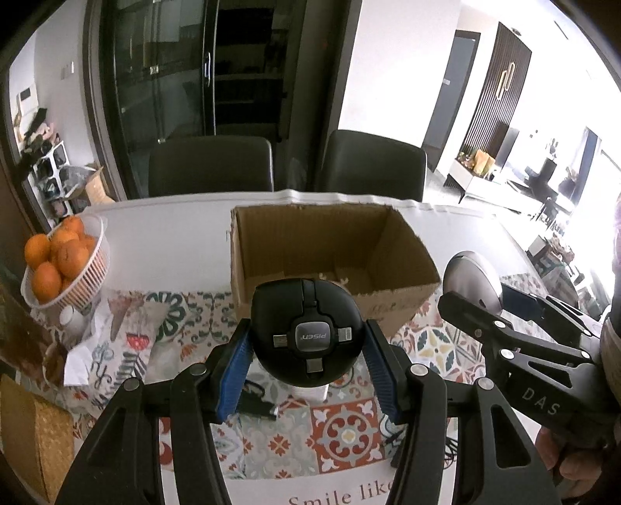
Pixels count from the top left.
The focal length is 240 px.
Question: Could you estimate how far the surface at 197,106 is from the camera, in inches?
Answer: Roughly 41.8 inches

Question: Which is closer to the camera if you compare the surface at 229,367 and the surface at 192,260?
Answer: The surface at 229,367

Question: Which of these is closer to the viewer: the surface at 187,363 or the surface at 277,262?
Answer: The surface at 187,363

Question: Measured from the camera, is the surface at 132,331 farther than the surface at 193,343?
Answer: No

Question: how far is the surface at 197,106 from the surface at 187,363 in real life
Use inches.
Answer: Roughly 54.7 inches

Question: What's the 3D distance the surface at 277,262 to the surface at 229,367, in inches?
Answer: Roughly 12.2 inches

